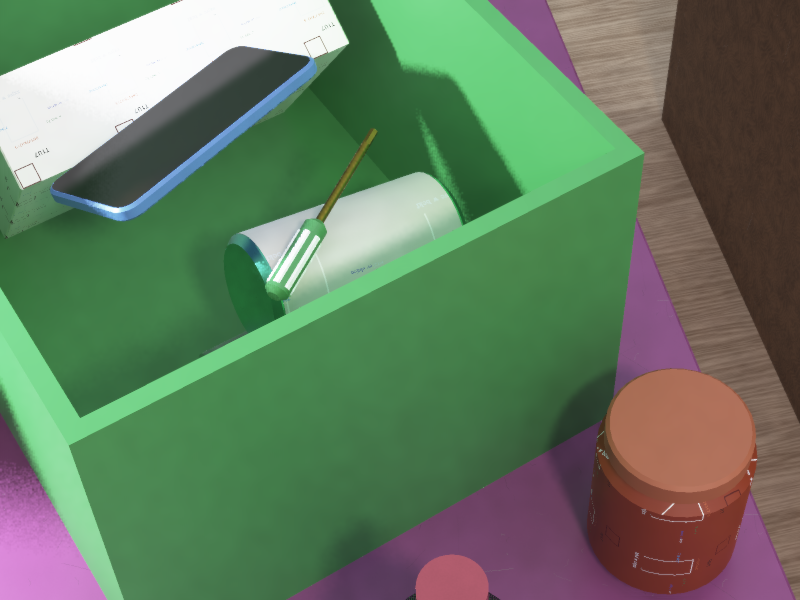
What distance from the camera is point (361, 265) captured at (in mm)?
824

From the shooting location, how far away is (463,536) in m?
0.87

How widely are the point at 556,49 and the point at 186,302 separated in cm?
33.2

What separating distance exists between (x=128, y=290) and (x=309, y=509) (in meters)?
0.25

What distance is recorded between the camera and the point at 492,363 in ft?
2.62

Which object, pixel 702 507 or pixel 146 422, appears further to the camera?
pixel 702 507

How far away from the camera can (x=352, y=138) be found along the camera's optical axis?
3.475 ft

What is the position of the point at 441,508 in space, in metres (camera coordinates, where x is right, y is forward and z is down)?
(0.023, 0.877, 0.117)

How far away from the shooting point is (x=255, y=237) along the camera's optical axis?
2.679ft

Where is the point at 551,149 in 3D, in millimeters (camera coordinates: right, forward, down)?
(78, 806, -77)

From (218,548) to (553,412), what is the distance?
0.690 feet

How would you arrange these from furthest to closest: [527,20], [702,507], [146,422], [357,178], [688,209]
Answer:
[688,209]
[527,20]
[357,178]
[702,507]
[146,422]

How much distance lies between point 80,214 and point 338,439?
337 millimetres

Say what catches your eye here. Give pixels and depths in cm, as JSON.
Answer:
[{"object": "jar", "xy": [671, 480], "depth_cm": 76.4}]

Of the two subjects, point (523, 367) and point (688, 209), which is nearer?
point (523, 367)

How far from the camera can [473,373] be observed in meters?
0.80

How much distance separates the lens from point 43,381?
2.203ft

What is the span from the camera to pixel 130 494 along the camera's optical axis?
0.70m
